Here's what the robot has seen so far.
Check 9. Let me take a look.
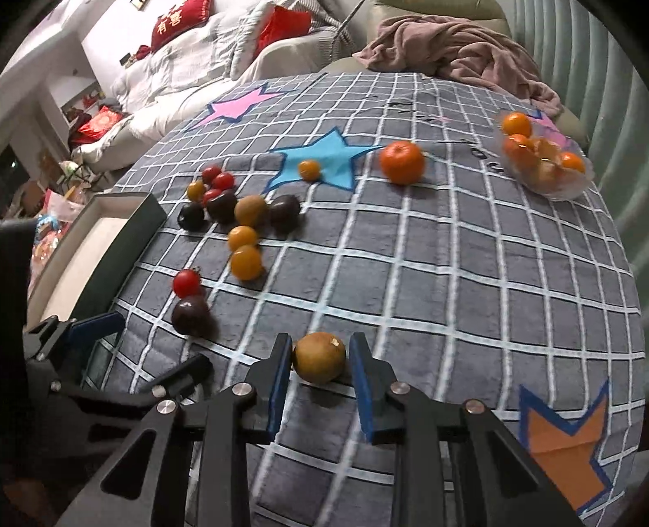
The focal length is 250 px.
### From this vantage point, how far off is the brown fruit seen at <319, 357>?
0.106 m.

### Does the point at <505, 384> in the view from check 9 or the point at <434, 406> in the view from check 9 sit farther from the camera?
The point at <505, 384> in the view from check 9.

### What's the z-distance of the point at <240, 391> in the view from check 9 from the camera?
0.071 m.

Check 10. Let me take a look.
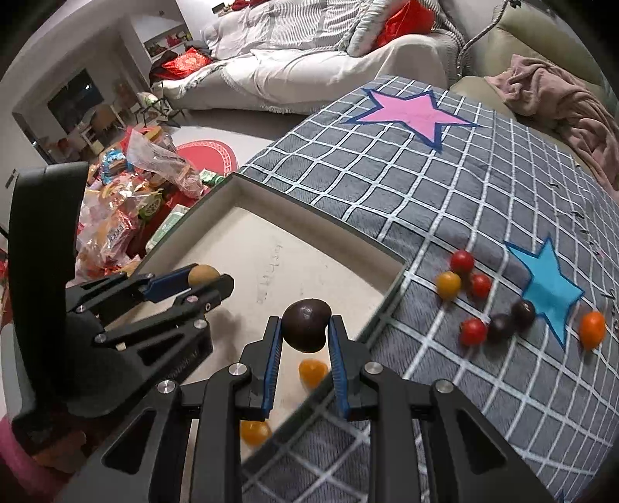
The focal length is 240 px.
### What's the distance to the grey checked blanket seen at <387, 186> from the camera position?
0.237 m.

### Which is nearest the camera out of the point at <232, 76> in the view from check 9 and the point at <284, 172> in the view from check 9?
The point at <284, 172> in the view from check 9.

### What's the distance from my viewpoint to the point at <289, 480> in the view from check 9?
0.095 m.

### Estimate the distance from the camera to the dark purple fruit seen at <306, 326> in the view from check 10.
0.111 m.

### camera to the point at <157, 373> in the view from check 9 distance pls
0.138 m.

